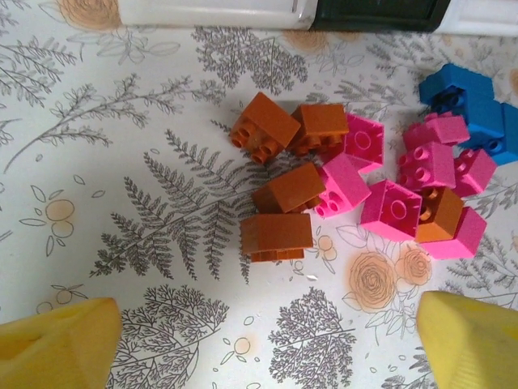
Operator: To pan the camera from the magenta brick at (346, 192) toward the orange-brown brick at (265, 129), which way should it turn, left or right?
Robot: left
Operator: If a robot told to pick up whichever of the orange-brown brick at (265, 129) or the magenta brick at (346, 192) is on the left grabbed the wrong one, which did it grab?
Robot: the magenta brick
